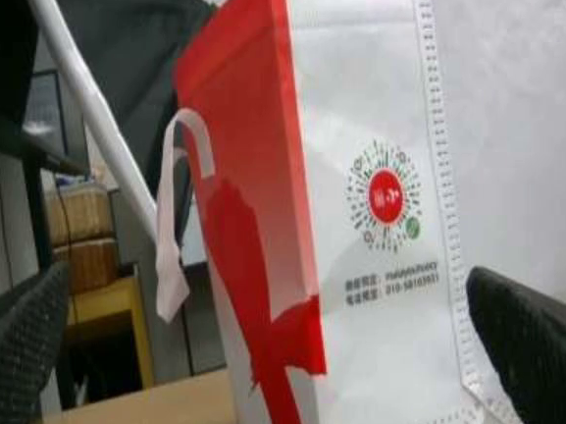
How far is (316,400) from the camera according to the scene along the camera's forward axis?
0.774 ft

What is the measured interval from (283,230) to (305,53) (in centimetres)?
6.7

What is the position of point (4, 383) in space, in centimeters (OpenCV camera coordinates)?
(-5.2, 2.4, 8.3)

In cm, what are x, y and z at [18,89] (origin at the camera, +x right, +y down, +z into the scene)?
(-60.0, -20.9, 102.9)

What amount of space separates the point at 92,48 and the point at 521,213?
89.4 centimetres

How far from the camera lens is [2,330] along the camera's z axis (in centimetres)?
8.4

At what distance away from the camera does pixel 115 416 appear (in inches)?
28.17

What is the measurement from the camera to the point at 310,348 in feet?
0.78

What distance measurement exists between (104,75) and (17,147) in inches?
10.84

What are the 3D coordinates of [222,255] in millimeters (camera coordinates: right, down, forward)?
(-44, 23, 335)

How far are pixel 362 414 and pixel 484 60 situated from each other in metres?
0.16

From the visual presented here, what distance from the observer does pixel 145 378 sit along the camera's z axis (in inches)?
101.75

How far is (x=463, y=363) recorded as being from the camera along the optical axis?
0.26 m

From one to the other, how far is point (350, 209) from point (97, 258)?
7.398 feet

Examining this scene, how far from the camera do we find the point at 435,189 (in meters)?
0.26

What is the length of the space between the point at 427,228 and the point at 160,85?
0.89 m

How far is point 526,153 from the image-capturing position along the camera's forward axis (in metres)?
0.28

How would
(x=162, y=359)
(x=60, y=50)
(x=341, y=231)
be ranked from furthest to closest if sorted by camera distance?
1. (x=162, y=359)
2. (x=60, y=50)
3. (x=341, y=231)

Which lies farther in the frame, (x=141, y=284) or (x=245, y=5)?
(x=141, y=284)

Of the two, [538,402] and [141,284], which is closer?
[538,402]

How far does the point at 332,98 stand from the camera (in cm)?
24.6

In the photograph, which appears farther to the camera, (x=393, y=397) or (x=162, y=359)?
(x=162, y=359)

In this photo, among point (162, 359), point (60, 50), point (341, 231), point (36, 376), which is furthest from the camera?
point (162, 359)
